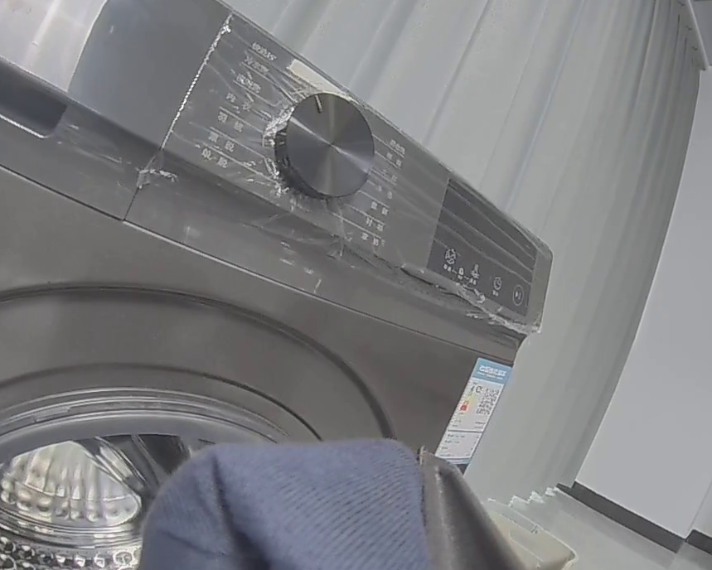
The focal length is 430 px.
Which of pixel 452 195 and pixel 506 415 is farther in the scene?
pixel 506 415

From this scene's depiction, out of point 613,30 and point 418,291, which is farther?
point 613,30

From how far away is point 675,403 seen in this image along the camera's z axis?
1909mm

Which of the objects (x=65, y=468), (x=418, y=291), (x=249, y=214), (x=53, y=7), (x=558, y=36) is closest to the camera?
(x=53, y=7)

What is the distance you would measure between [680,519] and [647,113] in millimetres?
2098

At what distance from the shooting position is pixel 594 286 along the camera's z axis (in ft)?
5.39

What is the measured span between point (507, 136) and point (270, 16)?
71.9 cm

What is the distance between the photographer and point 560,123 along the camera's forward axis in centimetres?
122.6

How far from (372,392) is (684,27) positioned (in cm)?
302.3

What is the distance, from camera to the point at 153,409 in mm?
237

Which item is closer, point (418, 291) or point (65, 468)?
point (418, 291)

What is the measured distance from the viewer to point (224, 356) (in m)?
0.26

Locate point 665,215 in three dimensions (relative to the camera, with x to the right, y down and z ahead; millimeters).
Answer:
(1755, -357, 2063)

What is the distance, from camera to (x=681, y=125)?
2028 millimetres

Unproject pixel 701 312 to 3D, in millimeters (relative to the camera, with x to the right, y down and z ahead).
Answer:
(1861, 203, 1918)

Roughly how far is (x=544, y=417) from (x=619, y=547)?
32.27 inches

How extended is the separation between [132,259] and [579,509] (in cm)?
253.3

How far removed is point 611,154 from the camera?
1.49m

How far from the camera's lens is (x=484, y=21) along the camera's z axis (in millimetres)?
956

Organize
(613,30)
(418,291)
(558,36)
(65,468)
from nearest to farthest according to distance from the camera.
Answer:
(418,291), (65,468), (558,36), (613,30)

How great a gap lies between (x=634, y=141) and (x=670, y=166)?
66.1 centimetres

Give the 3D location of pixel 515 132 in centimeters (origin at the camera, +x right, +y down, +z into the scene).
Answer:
(45.0, -42.6, 111.3)

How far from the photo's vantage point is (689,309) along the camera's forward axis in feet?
6.45
